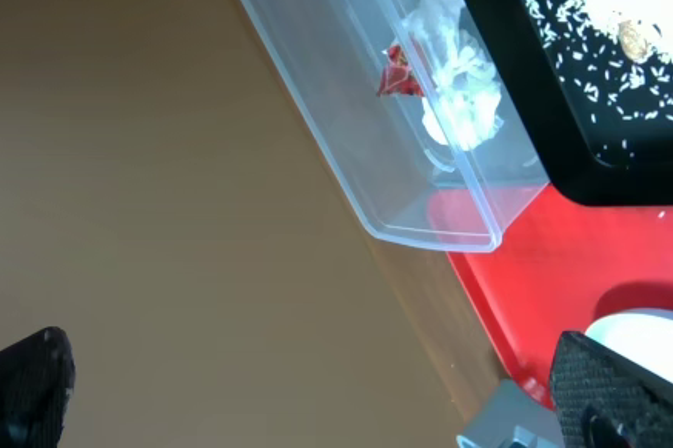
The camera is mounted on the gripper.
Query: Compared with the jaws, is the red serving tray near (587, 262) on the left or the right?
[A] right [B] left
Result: [A]
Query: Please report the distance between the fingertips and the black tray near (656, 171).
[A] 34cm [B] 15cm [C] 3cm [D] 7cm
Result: [A]
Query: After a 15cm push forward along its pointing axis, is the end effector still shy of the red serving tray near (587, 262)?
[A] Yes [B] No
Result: [A]
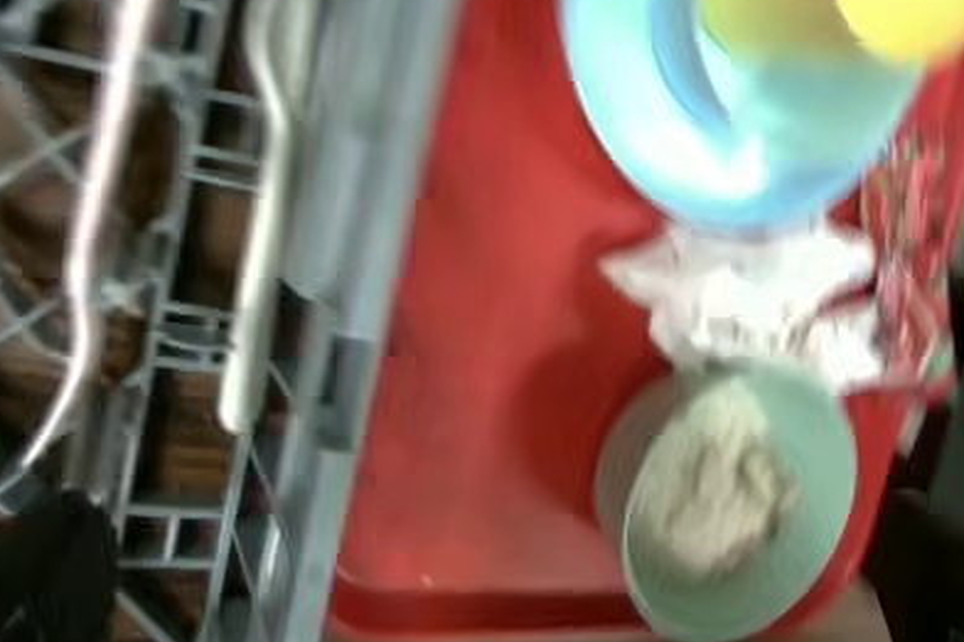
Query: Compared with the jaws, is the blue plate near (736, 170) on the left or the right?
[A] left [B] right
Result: [B]
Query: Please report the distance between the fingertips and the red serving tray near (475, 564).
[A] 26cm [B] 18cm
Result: [A]
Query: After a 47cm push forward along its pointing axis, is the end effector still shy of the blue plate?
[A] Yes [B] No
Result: [B]
